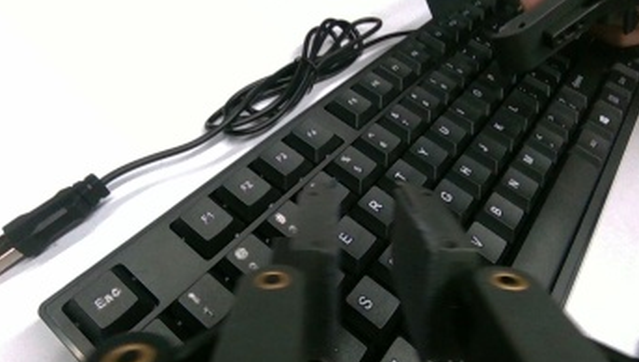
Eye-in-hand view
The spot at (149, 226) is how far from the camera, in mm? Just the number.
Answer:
137
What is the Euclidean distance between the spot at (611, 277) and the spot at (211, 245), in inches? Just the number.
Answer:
6.5
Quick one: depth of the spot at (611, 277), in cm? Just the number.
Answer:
16.7
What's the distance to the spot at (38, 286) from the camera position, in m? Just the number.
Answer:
0.138
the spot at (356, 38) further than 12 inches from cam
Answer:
no
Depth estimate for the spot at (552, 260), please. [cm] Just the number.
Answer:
14.9
